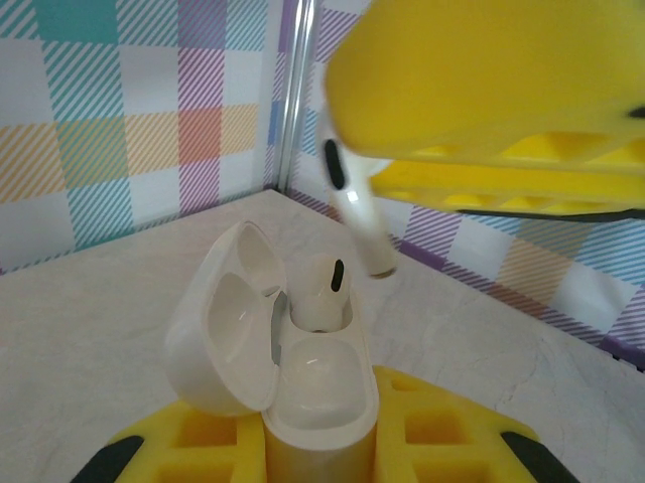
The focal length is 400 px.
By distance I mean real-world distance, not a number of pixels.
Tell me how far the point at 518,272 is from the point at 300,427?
0.672 meters

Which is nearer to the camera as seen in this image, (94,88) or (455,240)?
(94,88)

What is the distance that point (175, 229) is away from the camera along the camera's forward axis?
61.9 centimetres

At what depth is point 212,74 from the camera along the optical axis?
0.625 meters

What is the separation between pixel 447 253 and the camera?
71.3 centimetres

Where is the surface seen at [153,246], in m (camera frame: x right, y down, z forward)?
(-0.237, 0.005, 0.573)

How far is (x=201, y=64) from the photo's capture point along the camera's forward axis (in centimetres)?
60.0

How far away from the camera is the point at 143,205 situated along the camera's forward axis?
61.7cm

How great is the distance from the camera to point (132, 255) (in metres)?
0.544

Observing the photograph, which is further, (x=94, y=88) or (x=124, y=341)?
(x=94, y=88)

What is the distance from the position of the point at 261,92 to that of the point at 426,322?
0.502 meters

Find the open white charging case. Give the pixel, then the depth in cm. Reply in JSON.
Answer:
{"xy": [323, 382], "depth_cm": 7.2}

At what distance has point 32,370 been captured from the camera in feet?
1.195

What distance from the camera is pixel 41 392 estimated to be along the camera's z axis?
13.66 inches

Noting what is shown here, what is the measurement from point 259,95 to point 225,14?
0.507 feet

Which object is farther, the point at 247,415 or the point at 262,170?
the point at 262,170

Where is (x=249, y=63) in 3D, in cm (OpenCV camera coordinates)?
(-11.6, -30.8, 67.6)

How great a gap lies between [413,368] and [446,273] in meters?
0.316
